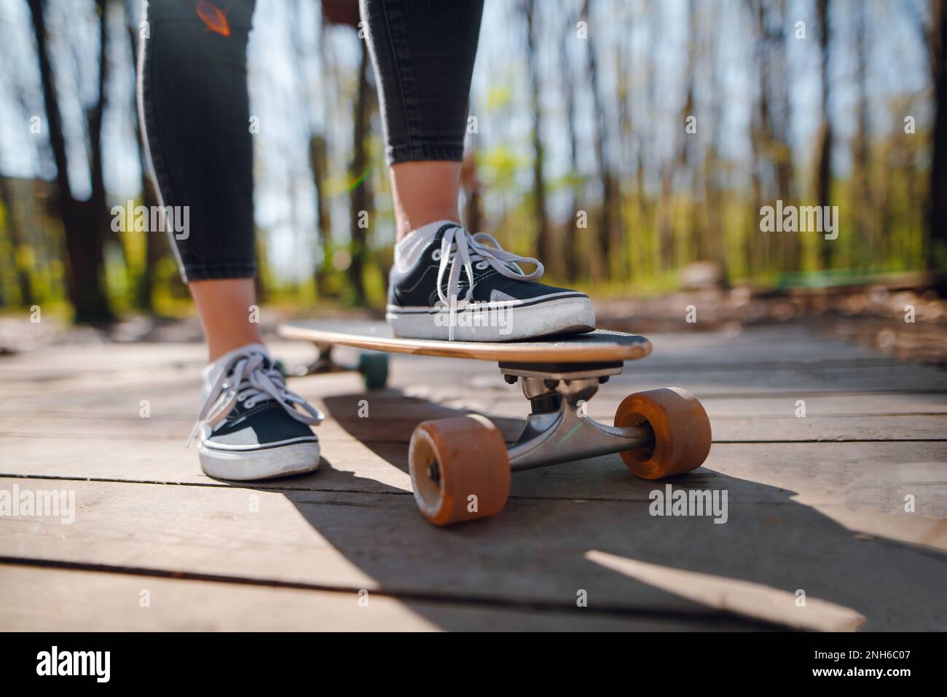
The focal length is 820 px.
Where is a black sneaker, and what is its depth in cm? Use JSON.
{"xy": [474, 290], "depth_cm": 73.7}
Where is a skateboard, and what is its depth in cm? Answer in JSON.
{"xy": [552, 419], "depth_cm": 68.5}
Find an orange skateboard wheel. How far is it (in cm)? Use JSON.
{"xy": [458, 469], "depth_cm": 59.5}
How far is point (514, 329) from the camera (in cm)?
67.8
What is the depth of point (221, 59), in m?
0.843
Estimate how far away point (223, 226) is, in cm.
84.3
